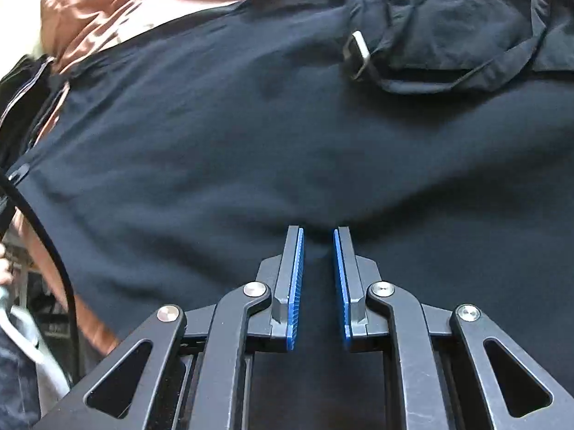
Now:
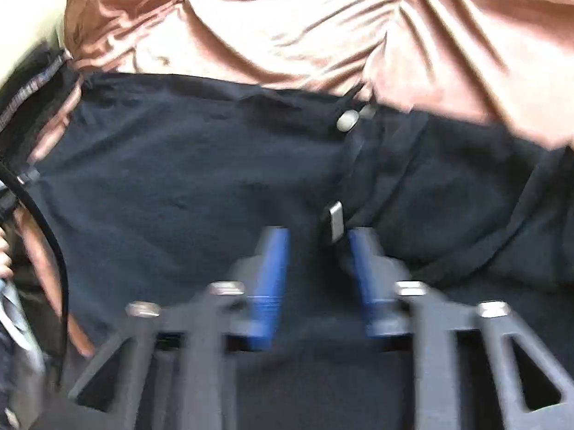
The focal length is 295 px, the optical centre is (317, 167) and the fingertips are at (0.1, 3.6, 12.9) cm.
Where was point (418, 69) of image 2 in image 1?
out of view
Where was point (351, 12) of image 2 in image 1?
out of view
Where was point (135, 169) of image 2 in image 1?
[134, 106]
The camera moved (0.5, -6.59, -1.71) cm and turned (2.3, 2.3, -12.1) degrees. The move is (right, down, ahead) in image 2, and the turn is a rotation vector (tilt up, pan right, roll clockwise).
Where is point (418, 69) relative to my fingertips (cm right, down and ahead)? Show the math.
Same point in image 1: out of view, so can't triangulate
Depth by eye ≈ 23.9 cm
Right of the camera ≈ 9.0 cm
Down from the camera ≈ -8.7 cm
From the fingertips = (right, down, depth) - fingertips = (9.0, -8.7, 23.9) - (0.1, 3.6, 12.9) = (8.9, -12.3, 11.0) cm
Would the fingertips close on that exact spot? no
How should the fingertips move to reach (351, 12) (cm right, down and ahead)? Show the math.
Same point in image 1: out of view, so can't triangulate
Depth by eye ≈ 27.3 cm
Right of the camera ≈ 3.5 cm
Down from the camera ≈ -16.1 cm
From the fingertips = (right, down, depth) - fingertips = (3.5, -16.1, 27.3) - (0.1, 3.6, 12.9) = (3.4, -19.7, 14.4) cm
Would the fingertips close on that exact spot? no
